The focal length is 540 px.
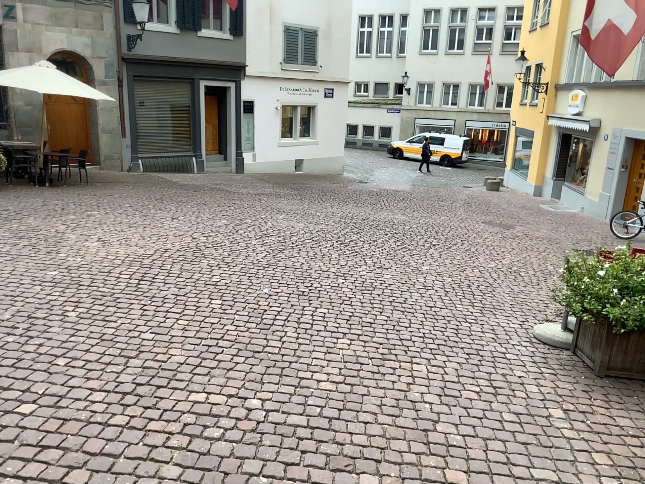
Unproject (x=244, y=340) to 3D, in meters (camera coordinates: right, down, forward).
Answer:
(-0.52, 0.70, 3.85)

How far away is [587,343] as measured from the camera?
4.06 meters

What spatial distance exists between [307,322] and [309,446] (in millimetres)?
1773

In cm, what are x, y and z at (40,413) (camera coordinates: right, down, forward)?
(-137, 85, 266)

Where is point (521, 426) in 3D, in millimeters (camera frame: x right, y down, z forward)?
(1130, 1016, 2973)

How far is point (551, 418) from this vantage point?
309 cm

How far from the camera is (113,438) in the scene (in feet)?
8.22

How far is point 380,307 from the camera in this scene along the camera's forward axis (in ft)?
16.1

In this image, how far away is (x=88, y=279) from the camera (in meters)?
4.94

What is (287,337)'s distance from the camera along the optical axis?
3.97m

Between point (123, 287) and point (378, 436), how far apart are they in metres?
2.95

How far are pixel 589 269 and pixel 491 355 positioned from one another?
961mm

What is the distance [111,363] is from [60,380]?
33 cm

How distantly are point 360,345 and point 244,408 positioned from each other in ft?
4.22

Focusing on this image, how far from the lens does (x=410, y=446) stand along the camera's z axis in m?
2.67

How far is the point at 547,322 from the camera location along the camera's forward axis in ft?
15.8

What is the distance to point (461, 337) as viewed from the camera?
4316 mm
